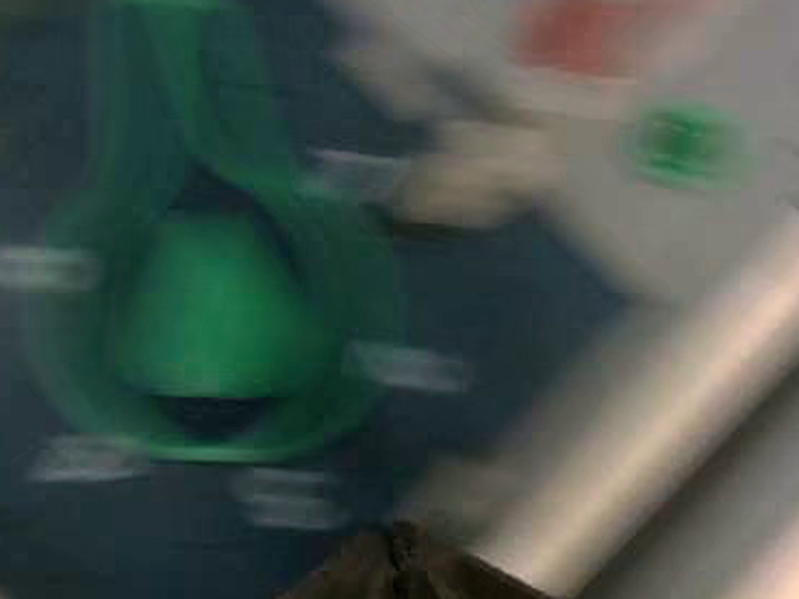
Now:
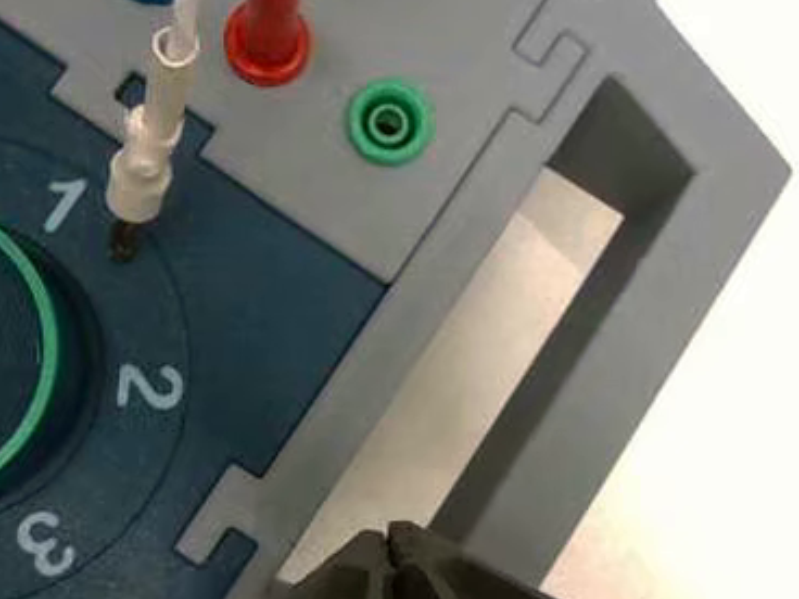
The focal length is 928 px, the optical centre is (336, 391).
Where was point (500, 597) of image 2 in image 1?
on the gripper
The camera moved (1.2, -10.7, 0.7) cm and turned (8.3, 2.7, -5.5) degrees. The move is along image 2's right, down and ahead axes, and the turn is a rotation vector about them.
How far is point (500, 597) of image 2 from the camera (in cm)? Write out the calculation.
In image 1: it moves with the camera, so can't triangulate
Estimated depth ≈ 10.6 cm
